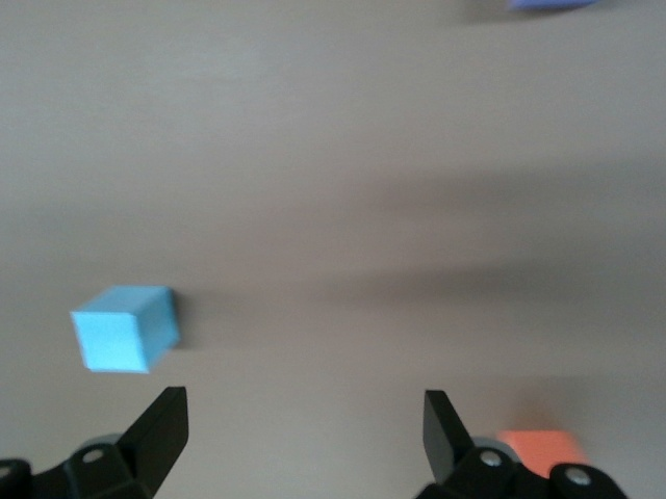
If the screen darkens row by row starting at the top, which of the orange block located at x=542, y=449 or the blue block located at x=126, y=326 goes dark first? -> the blue block
The gripper is over the blue block located at x=126, y=326 and must go to the orange block located at x=542, y=449. Which way across the image should it move, left or right? -> right
With y measured upward from the image's bottom edge, is the y of the blue block located at x=126, y=326 greater than the y of the orange block located at x=542, y=449? -> yes
On a slide of this picture viewed from its reverse side, which way from the orange block located at x=542, y=449 is the blue block located at x=126, y=326, left or right? -> right
